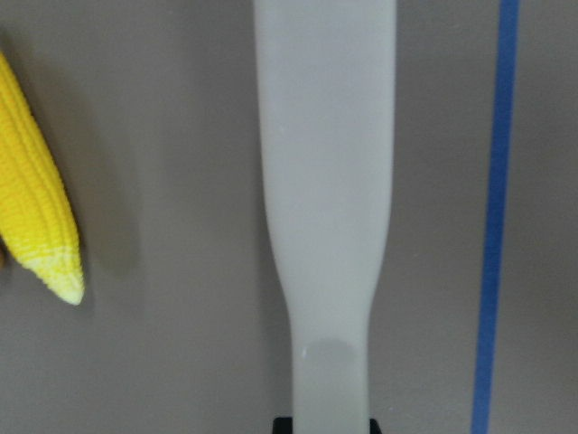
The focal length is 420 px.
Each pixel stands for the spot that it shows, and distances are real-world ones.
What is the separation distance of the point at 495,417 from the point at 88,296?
0.927 feet

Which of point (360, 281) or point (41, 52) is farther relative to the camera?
point (41, 52)

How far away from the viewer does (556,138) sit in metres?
0.234

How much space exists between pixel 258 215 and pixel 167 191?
63 millimetres

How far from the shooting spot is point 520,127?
236mm

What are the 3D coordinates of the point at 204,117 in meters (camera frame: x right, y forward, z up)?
(-0.054, 0.262, 0.062)

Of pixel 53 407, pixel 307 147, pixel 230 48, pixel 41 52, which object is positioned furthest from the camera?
pixel 53 407

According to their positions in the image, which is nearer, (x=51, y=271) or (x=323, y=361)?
(x=323, y=361)

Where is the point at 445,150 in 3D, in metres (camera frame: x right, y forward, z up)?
(0.091, 0.244, 0.038)

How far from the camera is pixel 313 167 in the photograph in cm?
14.5

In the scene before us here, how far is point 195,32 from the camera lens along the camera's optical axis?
0.840 feet

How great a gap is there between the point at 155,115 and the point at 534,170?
231 millimetres

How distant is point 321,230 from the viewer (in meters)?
0.147

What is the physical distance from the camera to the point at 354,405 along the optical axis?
155 millimetres

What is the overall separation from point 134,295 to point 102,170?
8.8 centimetres

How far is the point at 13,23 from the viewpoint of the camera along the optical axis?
0.276 metres

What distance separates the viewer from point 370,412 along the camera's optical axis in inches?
10.78

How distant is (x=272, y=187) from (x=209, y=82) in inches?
5.40

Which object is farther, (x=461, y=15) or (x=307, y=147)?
(x=461, y=15)

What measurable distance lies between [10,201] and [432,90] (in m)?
0.262

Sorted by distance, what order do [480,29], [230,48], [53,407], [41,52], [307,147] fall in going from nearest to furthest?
[307,147], [480,29], [230,48], [41,52], [53,407]

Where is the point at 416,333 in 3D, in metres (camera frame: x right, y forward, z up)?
(0.079, 0.262, -0.074)

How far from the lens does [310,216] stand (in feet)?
0.482
